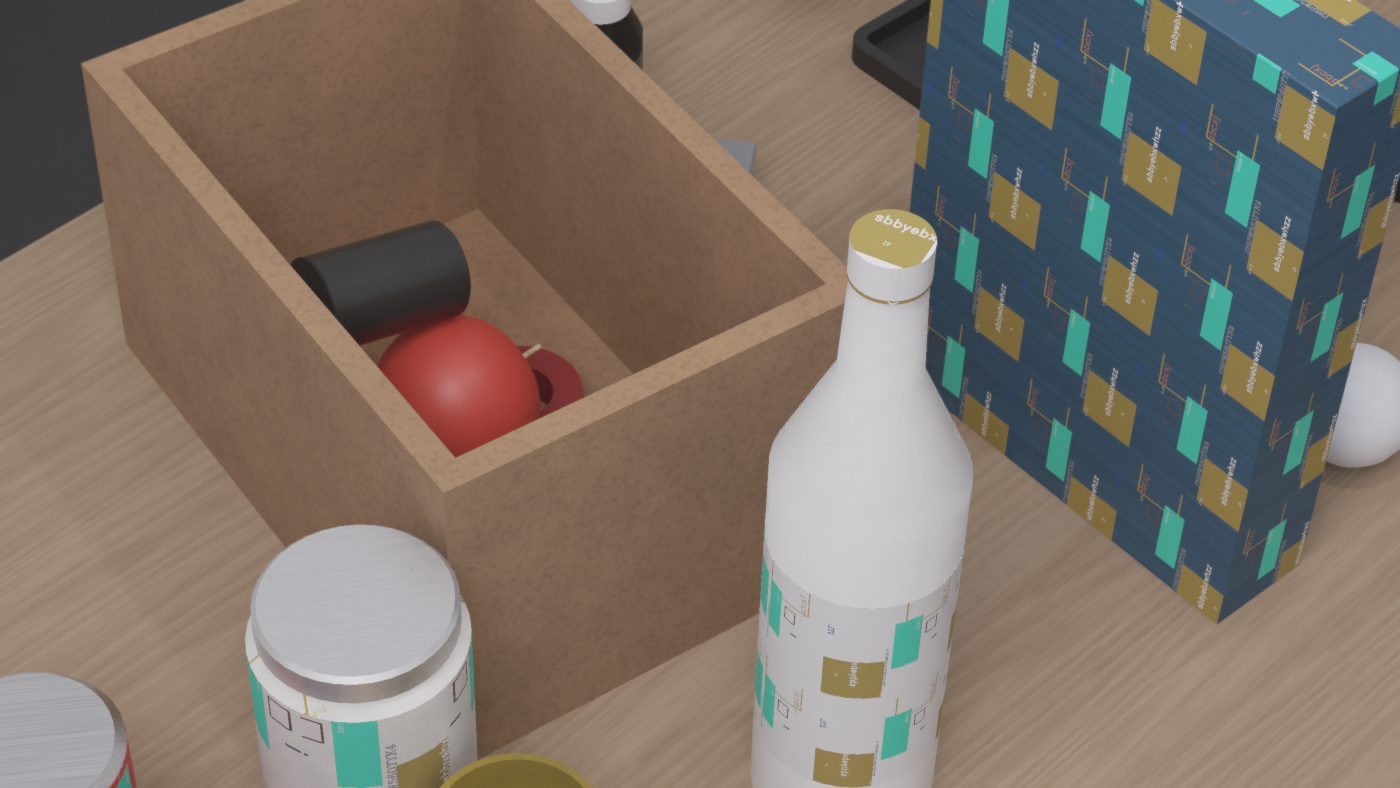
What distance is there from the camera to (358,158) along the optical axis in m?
1.39

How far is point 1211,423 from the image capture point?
1.23m

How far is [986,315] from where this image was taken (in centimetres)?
131.6

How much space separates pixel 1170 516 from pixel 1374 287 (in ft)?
0.76

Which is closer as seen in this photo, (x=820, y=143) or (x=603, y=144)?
(x=603, y=144)

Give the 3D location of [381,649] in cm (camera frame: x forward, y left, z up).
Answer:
(108.6, 11.7, -9.4)

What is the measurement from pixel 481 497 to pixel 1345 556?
423mm

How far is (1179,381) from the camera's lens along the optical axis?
122.9cm

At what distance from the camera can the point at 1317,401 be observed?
1.22m

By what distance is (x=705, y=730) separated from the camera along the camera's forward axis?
48.91 inches

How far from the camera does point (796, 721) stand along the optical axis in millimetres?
1156

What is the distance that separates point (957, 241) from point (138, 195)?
0.36m

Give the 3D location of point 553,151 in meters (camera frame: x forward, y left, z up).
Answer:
(1.359, 0.067, 0.112)

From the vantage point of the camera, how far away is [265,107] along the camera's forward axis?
1334mm

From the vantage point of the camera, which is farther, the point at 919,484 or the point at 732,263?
the point at 732,263

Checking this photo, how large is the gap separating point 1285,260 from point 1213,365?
78 mm

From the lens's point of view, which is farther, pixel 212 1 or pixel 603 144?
pixel 212 1
